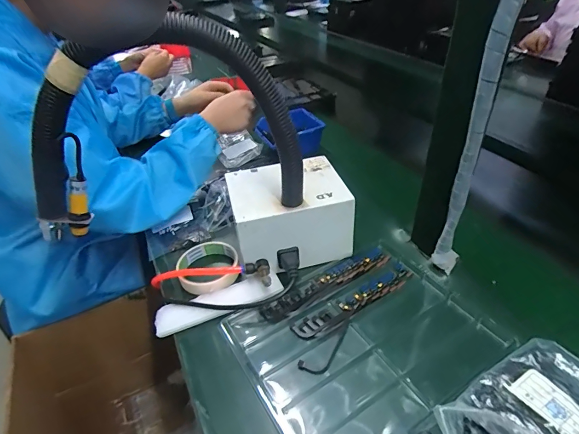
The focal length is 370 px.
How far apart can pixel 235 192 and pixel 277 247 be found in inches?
3.87

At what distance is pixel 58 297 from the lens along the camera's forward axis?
66.4cm

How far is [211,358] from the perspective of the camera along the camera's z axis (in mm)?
417

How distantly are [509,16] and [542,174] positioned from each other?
0.751 meters

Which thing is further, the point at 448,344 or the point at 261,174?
the point at 261,174

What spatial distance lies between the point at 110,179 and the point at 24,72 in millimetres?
176

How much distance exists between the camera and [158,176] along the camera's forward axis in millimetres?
611

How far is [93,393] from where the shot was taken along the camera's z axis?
0.823m

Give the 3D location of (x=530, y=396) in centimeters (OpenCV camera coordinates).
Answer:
(22.9, 17.1, 34.8)

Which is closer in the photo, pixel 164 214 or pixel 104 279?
pixel 164 214

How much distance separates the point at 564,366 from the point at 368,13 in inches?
61.81

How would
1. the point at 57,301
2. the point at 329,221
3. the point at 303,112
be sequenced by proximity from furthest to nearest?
the point at 303,112, the point at 57,301, the point at 329,221

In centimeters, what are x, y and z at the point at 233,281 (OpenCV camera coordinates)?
(-7.6, 8.8, 49.7)

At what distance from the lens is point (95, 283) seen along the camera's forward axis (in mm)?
690

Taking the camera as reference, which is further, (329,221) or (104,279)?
(104,279)

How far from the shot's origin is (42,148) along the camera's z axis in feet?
1.250

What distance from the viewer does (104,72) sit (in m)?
1.187

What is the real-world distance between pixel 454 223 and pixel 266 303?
0.256m

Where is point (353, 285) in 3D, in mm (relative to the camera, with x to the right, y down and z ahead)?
(85, 91, 483)

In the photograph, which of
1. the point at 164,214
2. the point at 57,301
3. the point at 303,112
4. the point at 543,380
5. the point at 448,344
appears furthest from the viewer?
the point at 303,112

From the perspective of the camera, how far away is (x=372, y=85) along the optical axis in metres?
1.601

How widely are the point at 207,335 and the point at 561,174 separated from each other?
92.7cm

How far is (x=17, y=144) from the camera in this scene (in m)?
0.518
